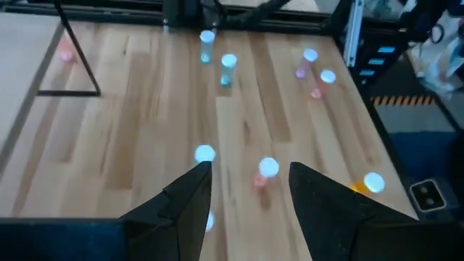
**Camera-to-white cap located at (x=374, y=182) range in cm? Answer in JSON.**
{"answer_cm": 33}

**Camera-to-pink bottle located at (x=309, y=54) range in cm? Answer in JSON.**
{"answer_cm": 46}

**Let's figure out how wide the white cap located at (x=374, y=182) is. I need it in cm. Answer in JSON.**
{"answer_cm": 3}

